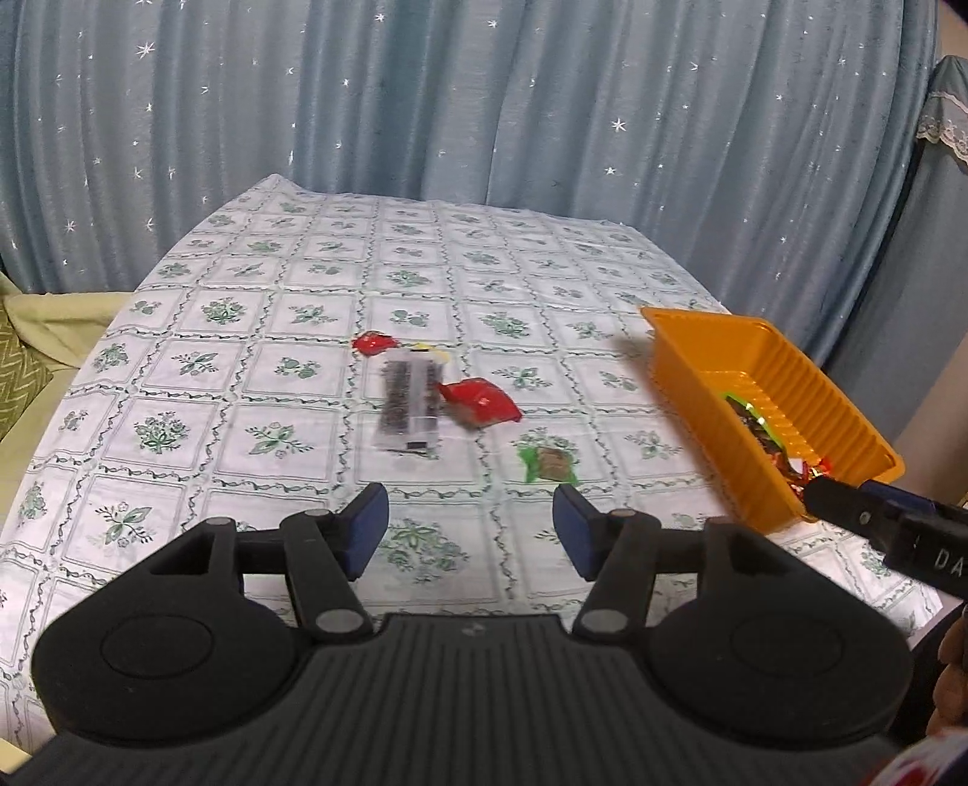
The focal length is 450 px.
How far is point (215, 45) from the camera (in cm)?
55.3
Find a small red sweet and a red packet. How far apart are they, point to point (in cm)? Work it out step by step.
Small red sweet: pixel (374, 343), depth: about 40.0 cm
Red packet: pixel (481, 401), depth: about 32.3 cm
Difference in the image plane: about 10.7 cm
Depth difference = 40.0 - 32.3 = 7.7 cm
Total distance = sqrt(difference in the image plane^2 + depth difference^2) = sqrt(10.7^2 + 7.7^2) = 13.2 cm
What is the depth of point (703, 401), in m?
0.348
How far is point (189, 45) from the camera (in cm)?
53.6
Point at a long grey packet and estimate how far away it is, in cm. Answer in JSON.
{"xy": [409, 404], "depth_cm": 32.3}
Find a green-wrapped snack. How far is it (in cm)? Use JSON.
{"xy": [549, 464], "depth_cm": 33.0}
